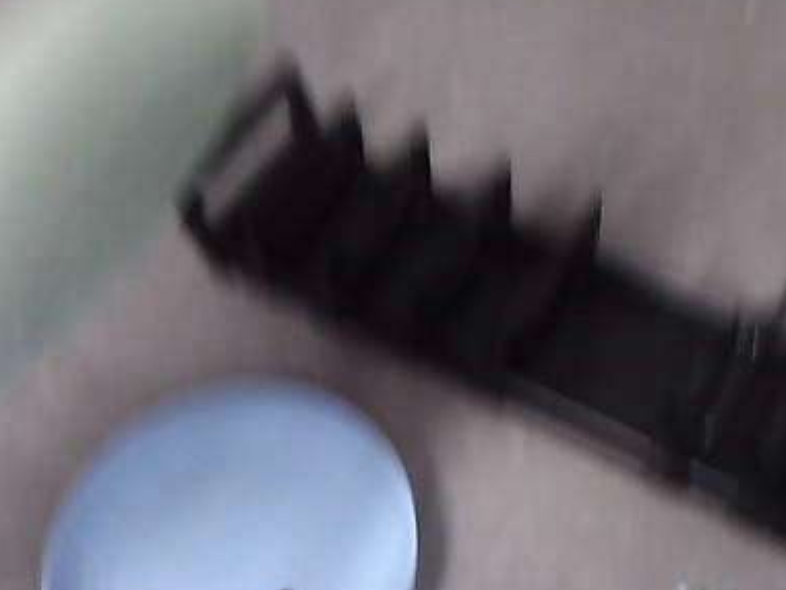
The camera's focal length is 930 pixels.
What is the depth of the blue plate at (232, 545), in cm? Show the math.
Real size ~ 20.5 cm
Edges: (49, 523), (413, 577)
Size in the image = sqrt((413 - 49)**2 + (577 - 523)**2) = 368 px
Depth = focal length * real size / size in the image = 930 * 20.5 / 368 = 51.8 cm
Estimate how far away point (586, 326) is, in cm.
54.9
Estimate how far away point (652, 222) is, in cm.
58.1
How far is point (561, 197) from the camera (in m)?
0.59
